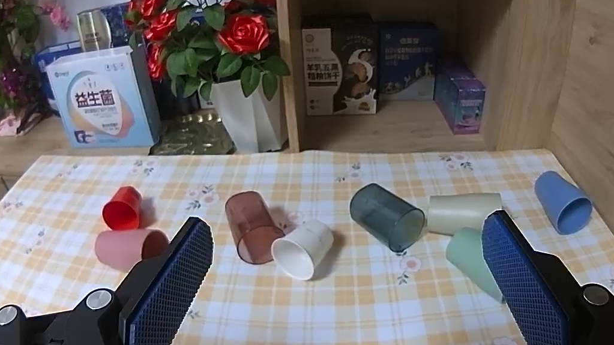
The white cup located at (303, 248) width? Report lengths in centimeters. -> 5.7 centimeters
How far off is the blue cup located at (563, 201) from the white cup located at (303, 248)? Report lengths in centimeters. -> 38.7 centimeters
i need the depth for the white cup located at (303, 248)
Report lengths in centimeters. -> 43.2 centimeters
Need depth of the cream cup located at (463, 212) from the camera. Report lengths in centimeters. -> 48.8 centimeters
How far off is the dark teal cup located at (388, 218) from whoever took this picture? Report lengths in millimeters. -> 478 millimeters
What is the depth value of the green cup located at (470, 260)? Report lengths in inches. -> 16.9 inches
